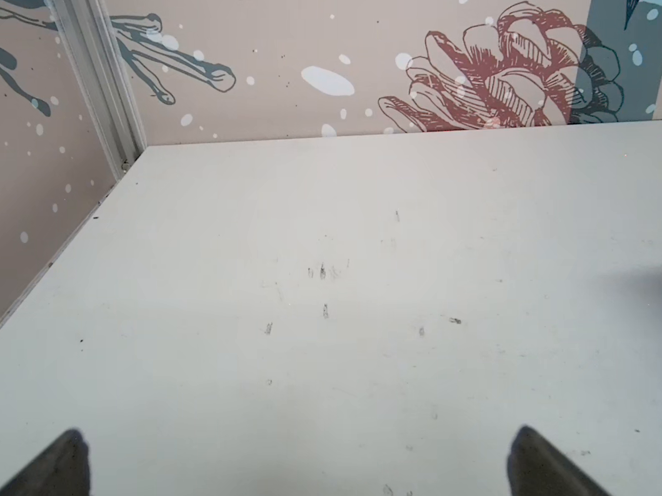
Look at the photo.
Operator: i need the depth for the spot at pixel (360, 485)
Round it. Reply in plain English.
Robot: Depth: 22 centimetres.
Operator: Depth estimate for the spot at pixel (245, 252), please. Round it. Reply in plain English.
Robot: It's about 35 centimetres away.
Operator: For this image, determine the depth of the spot at pixel (543, 12). Round it. Reply in plain English.
Robot: About 45 centimetres from the camera.
